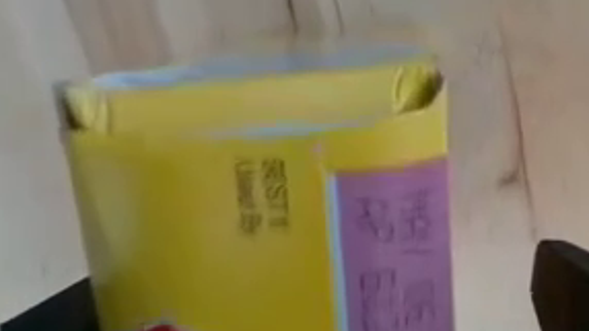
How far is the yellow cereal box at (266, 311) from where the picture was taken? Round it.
6 cm.
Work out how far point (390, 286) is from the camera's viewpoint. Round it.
6 cm.
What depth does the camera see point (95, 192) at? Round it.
7 cm.
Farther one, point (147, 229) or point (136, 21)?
Point (136, 21).
